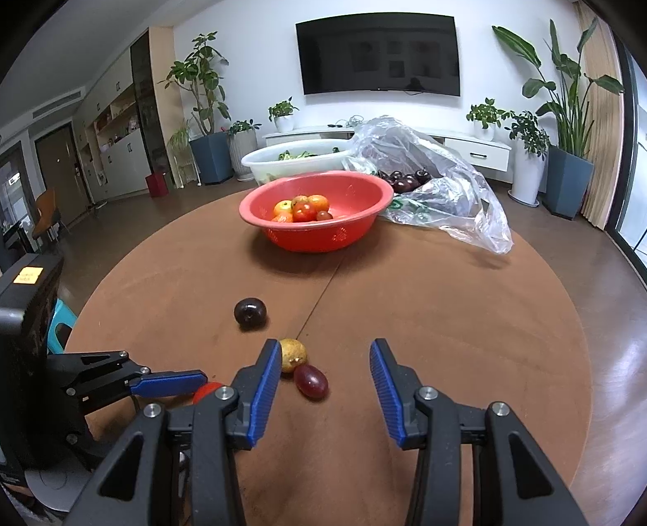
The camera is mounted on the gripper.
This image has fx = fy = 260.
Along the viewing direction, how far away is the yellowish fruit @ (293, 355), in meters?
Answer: It's 0.164 meters away.
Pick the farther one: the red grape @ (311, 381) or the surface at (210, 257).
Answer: The surface at (210, 257) is farther.
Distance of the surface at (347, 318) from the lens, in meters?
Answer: 0.215 meters.
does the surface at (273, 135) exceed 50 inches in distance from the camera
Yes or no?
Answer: yes
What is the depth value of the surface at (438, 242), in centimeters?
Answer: It's roughly 30.3 centimeters from the lens.
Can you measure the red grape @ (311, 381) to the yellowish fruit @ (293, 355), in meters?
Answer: Estimated: 0.022 meters.
